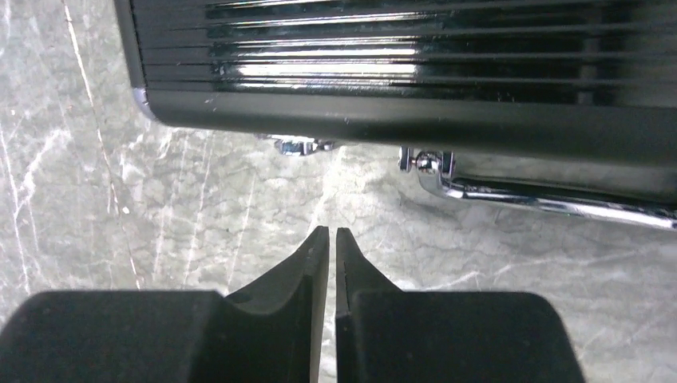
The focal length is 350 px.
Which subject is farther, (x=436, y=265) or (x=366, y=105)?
(x=436, y=265)

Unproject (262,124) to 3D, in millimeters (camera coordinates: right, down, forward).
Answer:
(-25, -20, 106)

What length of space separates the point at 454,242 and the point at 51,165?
1.035ft

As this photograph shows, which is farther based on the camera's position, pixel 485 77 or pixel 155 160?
pixel 155 160

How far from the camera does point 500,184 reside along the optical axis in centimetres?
14.1

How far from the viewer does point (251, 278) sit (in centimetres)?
22.8

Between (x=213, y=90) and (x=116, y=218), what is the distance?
0.713 feet

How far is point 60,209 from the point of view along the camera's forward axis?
0.29 meters

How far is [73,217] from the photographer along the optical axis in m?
0.29

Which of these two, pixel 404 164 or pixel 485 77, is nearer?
pixel 485 77

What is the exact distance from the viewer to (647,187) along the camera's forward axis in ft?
0.41

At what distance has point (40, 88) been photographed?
0.25 m

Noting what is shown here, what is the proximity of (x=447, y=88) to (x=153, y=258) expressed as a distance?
0.859 feet

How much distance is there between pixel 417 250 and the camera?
17.2cm

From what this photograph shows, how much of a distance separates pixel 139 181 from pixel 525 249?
243 mm

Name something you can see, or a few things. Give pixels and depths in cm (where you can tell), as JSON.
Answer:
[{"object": "chrome latch", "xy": [298, 146]}, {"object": "chrome handle", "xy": [511, 199], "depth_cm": 13.9}]

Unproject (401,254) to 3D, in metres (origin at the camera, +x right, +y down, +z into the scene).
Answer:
(0.029, 0.033, 0.176)

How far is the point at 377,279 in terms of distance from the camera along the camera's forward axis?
88 millimetres
